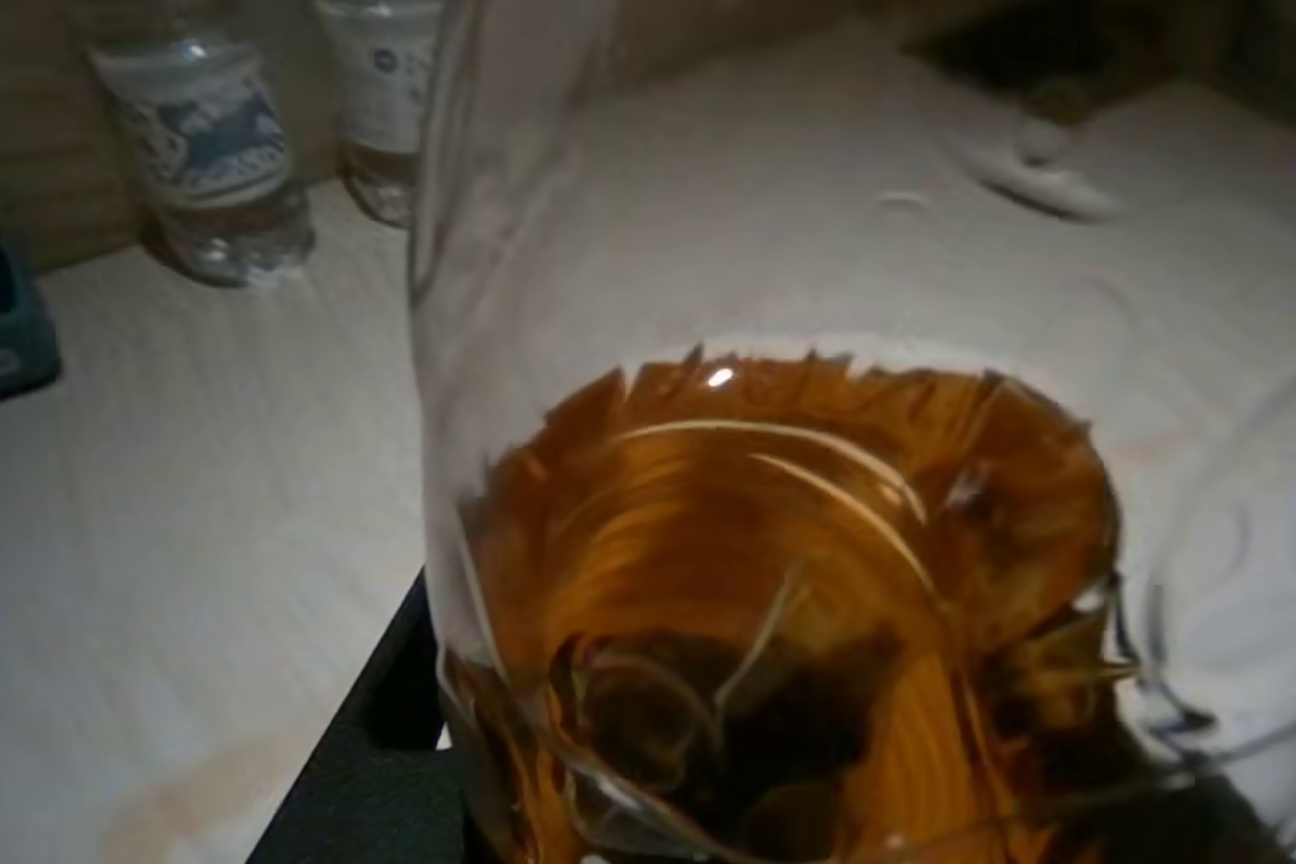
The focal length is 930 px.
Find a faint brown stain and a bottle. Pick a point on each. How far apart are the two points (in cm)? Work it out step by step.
Faint brown stain: at (164, 816), depth ≈ 27.0 cm
Bottle: at (175, 61), depth ≈ 35.7 cm
Gap in the image plane ≈ 26.7 cm
Depth gap = 35.7 - 27.0 = 8.7 cm
Straight-line distance = √(gap in the image plane² + depth gap²) = √(26.7² + 8.7²) = 28.1 cm
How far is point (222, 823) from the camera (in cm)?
26.9
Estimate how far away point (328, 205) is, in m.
0.469
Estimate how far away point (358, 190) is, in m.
0.460
